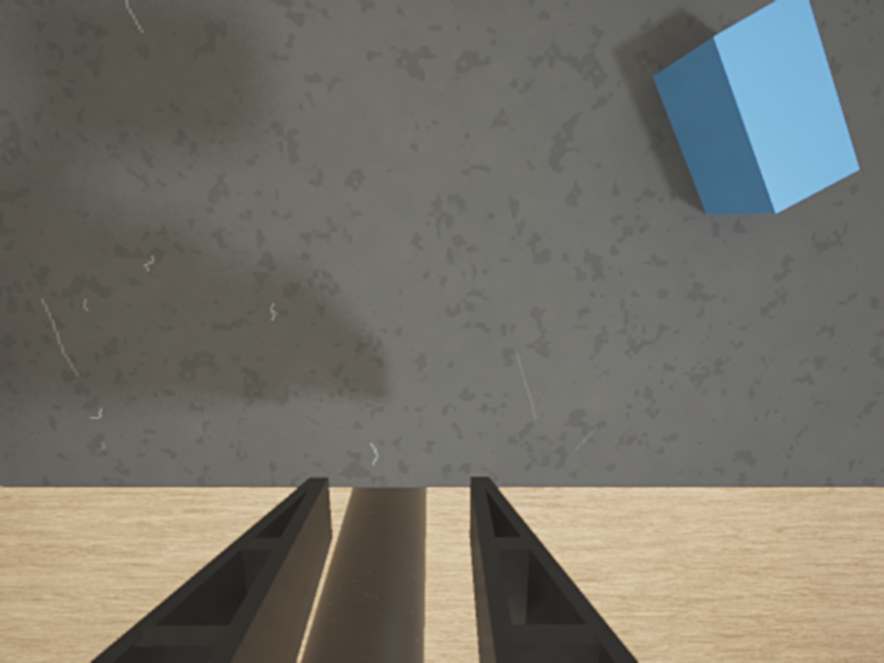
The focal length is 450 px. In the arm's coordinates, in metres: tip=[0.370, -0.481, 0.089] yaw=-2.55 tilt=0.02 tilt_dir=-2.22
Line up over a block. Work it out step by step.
Block: pixel (758, 113)
Where the gripper would land: (411, 406)
Error right in the image ~ 0.095 m
Error up in the image ~ 0.095 m
Image right, in the arm's axes = (cos(yaw), sin(yaw)) = (cos(-2.55), sin(-2.55)) = (-0.830, -0.558)
Image up, in the arm's axes = (-sin(yaw), cos(yaw)) = (0.558, -0.830)
Move = error right * image right + error up * image up = 0.095 * (-0.830, -0.558) + 0.095 * (0.558, -0.830) = (-0.026, -0.132) m
Goal = tip + move = (0.370, -0.481) + (-0.026, -0.132) = (0.344, -0.613) m
Length of the move = sqrt((-0.026)**2 + (-0.132)**2) = 0.135 m
Already lined up (within 0.02 m)? 0.135 >= 0.02, so no
